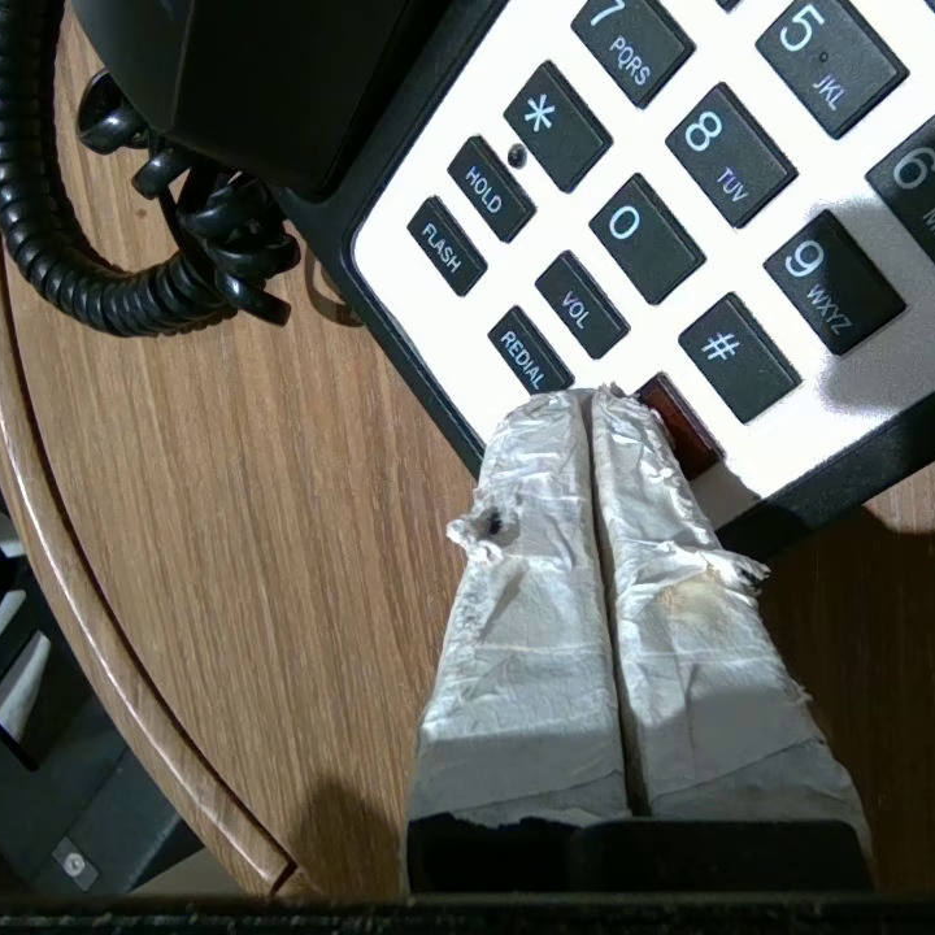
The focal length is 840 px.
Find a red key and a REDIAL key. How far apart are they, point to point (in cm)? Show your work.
Red key: at (683, 421), depth ≈ 12.0 cm
REDIAL key: at (527, 353), depth ≈ 13.2 cm
Gap in the image plane ≈ 2.5 cm
Depth gap = 13.2 − 12.0 = 1.2 cm
Distance = √(gap in the image plane² + depth gap²) = √(2.5² + 1.2²) = 2.8 cm
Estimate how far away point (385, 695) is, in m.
0.213
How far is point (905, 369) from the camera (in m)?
0.101
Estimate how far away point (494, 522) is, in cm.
10.0
